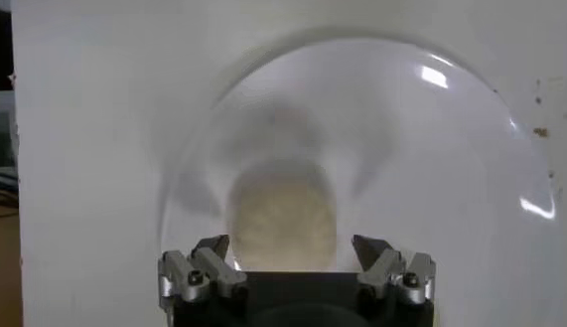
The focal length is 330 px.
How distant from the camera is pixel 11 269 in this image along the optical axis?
0.904 metres

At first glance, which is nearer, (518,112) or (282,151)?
(282,151)

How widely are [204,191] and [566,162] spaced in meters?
0.324

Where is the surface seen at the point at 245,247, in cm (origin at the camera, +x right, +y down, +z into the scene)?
(-2.9, 6.4, 24.9)

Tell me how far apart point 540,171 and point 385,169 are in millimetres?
128

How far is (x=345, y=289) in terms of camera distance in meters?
0.155

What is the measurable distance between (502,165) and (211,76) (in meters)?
0.254

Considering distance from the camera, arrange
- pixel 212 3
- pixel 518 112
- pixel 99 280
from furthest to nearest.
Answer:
pixel 518 112
pixel 212 3
pixel 99 280

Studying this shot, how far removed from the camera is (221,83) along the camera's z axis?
264mm

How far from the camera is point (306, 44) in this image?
27.5 cm

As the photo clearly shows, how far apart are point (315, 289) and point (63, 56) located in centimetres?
25.3

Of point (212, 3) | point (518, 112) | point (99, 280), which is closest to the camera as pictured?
point (99, 280)

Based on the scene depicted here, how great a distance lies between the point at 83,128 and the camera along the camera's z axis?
248mm

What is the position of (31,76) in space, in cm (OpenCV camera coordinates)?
(-19.3, -6.7, 24.6)

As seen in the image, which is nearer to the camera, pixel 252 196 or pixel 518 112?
pixel 252 196

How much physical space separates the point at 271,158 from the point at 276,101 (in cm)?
4.4

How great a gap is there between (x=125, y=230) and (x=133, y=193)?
0.093 ft

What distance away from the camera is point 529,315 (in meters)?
0.276

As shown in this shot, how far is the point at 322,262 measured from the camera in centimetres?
26.0

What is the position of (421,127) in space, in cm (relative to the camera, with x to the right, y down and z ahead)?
(11.6, -3.0, 27.8)

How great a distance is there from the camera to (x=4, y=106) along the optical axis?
721mm

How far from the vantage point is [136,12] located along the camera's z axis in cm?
25.9

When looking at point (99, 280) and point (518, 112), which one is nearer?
point (99, 280)
